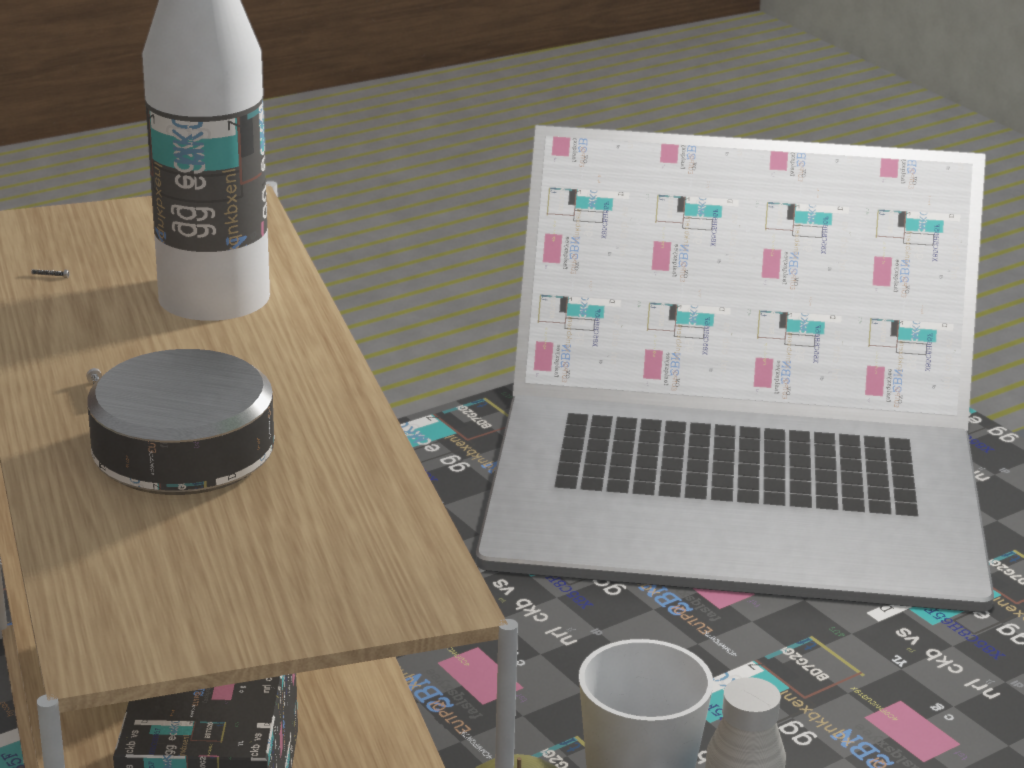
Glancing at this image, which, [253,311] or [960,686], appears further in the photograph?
[960,686]

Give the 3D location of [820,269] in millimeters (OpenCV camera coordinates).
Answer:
(242, -90, 1611)

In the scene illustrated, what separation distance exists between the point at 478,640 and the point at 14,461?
0.829 feet

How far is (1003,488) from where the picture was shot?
1535 millimetres

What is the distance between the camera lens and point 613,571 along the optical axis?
1407 mm

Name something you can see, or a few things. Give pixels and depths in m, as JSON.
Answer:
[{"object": "can", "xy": [181, 421], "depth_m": 0.922}]

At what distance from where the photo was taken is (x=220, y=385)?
95.3 cm

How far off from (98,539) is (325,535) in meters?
0.099

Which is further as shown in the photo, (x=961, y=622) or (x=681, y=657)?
(x=961, y=622)

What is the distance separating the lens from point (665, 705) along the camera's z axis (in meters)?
1.184

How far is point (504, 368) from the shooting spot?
3.619 metres

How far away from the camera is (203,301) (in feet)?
3.551

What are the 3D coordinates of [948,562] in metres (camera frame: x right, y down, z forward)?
(0.303, 0.124, 1.423)

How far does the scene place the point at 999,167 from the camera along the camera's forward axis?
4496mm

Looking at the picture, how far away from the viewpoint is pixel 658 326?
63.64 inches

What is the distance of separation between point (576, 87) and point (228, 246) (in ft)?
12.693

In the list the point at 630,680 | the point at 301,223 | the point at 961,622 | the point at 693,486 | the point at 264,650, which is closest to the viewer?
the point at 264,650

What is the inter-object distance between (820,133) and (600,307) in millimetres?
3134
